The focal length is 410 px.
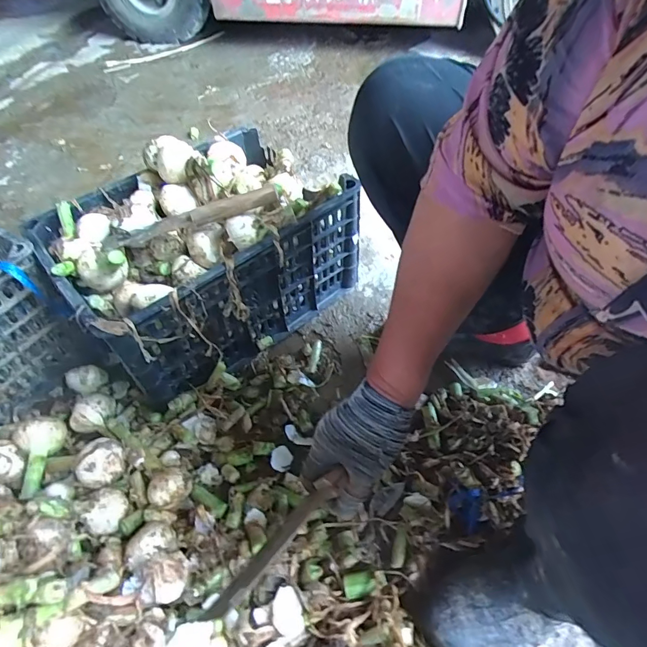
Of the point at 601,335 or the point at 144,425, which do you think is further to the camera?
the point at 144,425

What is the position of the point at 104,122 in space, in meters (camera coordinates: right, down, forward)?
(-0.731, -0.672, 1.363)

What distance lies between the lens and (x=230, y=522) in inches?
20.68

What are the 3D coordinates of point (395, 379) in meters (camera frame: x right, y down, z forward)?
(0.066, 0.052, 0.375)

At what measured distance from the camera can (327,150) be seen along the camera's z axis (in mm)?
1174

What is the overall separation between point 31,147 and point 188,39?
3.410 feet

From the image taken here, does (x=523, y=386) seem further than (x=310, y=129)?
No

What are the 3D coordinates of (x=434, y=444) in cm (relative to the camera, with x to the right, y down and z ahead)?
(15.8, 17.3, 58.0)

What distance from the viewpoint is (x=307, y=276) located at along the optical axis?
70.3 centimetres

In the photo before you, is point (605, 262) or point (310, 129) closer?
point (605, 262)

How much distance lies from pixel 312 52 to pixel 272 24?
0.190 meters

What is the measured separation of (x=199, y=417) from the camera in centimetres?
62.8

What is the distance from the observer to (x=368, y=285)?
2.698 ft

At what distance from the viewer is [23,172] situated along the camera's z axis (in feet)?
3.863

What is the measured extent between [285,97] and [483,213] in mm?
1358

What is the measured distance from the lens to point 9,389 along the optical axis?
640mm

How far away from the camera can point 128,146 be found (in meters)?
1.247

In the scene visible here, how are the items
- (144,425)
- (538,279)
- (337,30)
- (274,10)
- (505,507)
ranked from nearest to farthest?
(538,279) < (505,507) < (144,425) < (274,10) < (337,30)

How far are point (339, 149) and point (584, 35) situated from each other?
1042 mm

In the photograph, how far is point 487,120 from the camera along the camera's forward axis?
11.23 inches

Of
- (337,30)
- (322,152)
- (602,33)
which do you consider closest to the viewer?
(602,33)

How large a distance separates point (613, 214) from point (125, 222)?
572 mm

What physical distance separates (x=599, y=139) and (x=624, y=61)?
0.106 ft
